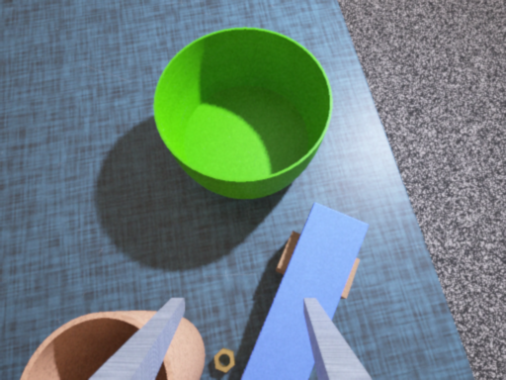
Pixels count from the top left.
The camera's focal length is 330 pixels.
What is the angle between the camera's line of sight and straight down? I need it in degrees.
19
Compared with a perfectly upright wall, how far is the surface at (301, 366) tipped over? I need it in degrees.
78
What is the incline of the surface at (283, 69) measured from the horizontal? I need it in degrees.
84
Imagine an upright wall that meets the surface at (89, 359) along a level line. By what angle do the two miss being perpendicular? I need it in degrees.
88
